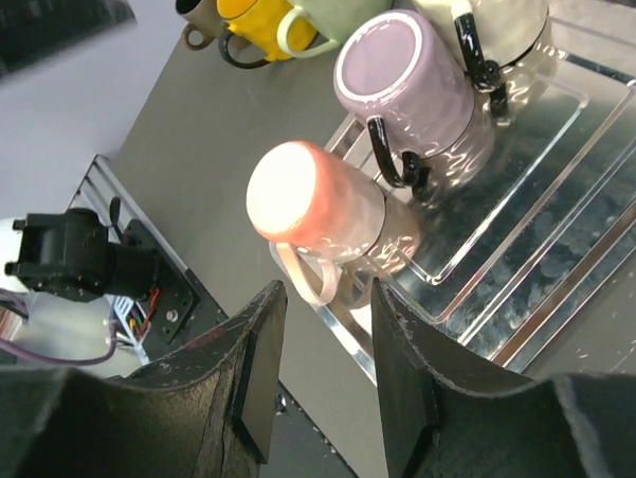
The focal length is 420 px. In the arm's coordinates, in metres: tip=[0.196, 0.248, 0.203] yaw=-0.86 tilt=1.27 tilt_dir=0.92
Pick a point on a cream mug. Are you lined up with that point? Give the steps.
Cream mug: at (313, 204)
Spot straight below the gripper: (474, 334)
Gap right in the picture ≈ -0.082 m
Gap up in the picture ≈ 0.087 m
Picture right, in the arm's axes = (cos(yaw), sin(yaw)) = (cos(-0.86), sin(-0.86)) = (0.652, -0.758)
Picture up, in the arm's axes = (-sin(yaw), cos(yaw)) = (0.758, 0.652)
Move = gap right · picture right + gap up · picture up = -0.082 · (0.652, -0.758) + 0.087 · (0.758, 0.652) = (0.012, 0.119) m
Goal = tip + move = (0.196, 0.248) + (0.012, 0.119) = (0.208, 0.367) m
Length of the move = √(0.012² + 0.119²) = 0.120 m
Lined up (within 0.02 m)? 0.120 ≥ 0.02, so no
